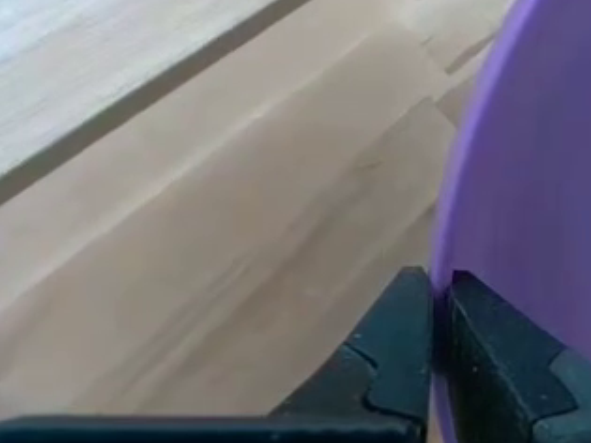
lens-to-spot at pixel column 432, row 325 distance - 8.6 cm
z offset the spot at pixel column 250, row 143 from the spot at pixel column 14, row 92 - 16.5 cm
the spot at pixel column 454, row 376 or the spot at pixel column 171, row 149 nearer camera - The spot at pixel column 454, row 376
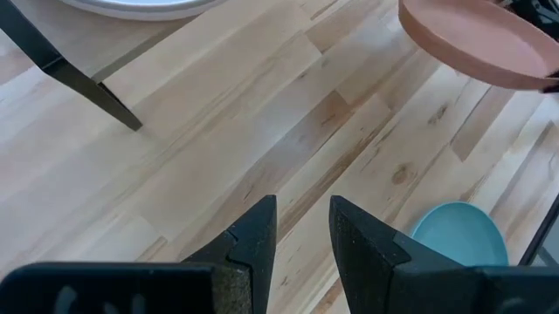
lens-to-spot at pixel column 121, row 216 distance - 29.0 cm
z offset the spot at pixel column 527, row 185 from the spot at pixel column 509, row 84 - 22.1 cm
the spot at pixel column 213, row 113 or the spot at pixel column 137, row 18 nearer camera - The spot at pixel column 137, row 18
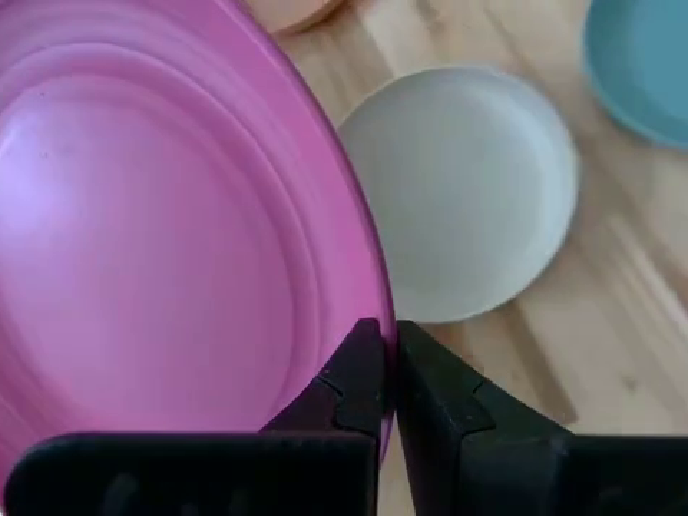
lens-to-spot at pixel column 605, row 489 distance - 3.6 cm
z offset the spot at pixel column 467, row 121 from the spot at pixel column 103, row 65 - 24.8 cm
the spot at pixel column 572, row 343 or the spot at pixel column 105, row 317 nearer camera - The spot at pixel column 105, row 317
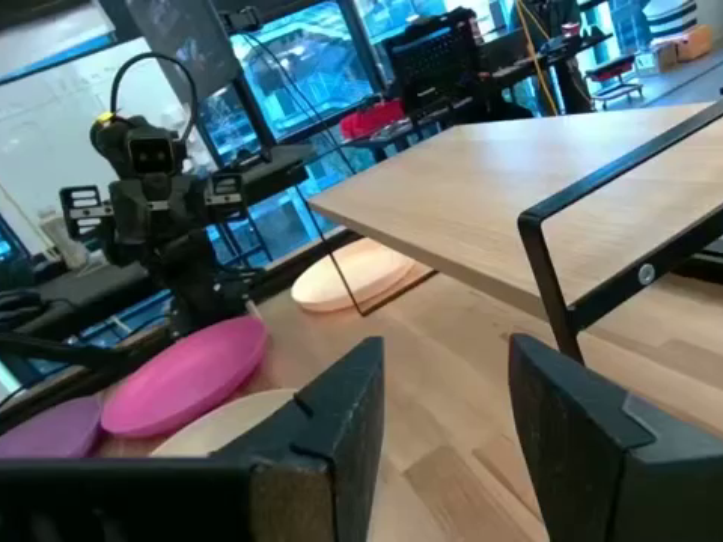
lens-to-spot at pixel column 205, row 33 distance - 107.9 cm
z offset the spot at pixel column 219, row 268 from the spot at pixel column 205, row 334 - 11.5 cm
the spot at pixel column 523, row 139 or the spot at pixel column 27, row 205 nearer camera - The spot at pixel column 523, row 139
